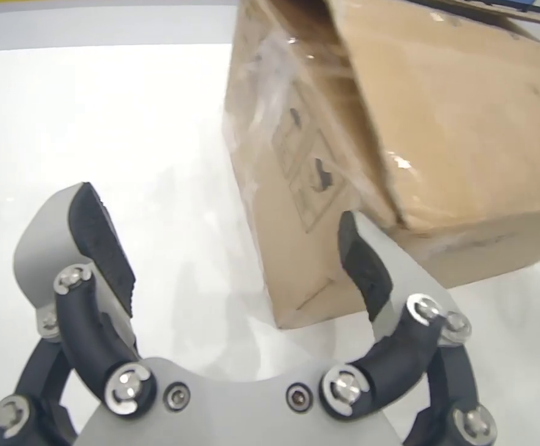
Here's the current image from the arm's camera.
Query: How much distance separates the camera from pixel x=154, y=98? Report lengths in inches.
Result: approximately 13.4 in
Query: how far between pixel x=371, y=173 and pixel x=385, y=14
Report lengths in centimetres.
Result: approximately 8.0 cm
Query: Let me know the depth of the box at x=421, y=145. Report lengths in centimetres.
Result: approximately 12.1 cm
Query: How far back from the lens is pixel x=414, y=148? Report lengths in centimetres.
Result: approximately 11.9 cm
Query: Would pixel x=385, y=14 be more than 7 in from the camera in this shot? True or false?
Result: false
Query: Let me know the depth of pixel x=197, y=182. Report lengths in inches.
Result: approximately 11.5 in
